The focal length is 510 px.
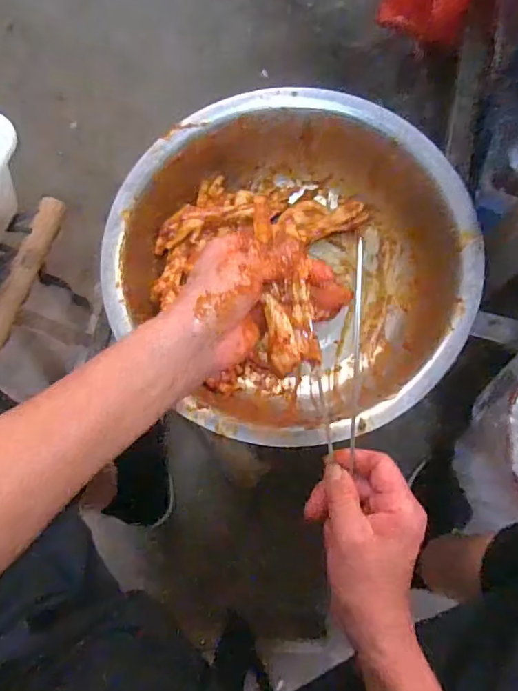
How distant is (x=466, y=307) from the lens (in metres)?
0.462

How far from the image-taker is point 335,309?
1.245ft

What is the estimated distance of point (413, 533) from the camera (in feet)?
1.134

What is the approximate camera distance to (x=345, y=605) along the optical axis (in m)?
0.328

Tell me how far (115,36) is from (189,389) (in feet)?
2.905

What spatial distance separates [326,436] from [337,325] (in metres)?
0.168

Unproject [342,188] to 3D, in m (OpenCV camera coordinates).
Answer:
(0.096, -0.181, 0.584)

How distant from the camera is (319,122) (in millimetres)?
532

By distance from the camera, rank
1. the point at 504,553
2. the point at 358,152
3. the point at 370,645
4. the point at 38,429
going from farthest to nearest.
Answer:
the point at 358,152, the point at 504,553, the point at 370,645, the point at 38,429

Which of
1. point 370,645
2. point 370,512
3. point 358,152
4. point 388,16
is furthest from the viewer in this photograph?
point 388,16

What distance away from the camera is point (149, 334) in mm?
321

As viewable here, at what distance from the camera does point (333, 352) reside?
562mm

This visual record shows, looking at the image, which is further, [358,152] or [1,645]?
[358,152]

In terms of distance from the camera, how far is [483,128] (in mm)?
755

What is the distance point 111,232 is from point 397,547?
0.377 metres

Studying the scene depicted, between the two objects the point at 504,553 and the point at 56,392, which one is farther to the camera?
the point at 504,553

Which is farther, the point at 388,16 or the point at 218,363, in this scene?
the point at 388,16

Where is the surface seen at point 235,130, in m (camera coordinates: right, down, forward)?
(-0.025, -0.227, 0.535)

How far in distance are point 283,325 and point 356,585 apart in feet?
0.596

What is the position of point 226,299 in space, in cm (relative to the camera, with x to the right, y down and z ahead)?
(-2.1, -3.0, 33.3)

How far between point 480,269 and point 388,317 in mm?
117

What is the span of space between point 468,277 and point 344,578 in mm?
296

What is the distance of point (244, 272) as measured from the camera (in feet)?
1.110
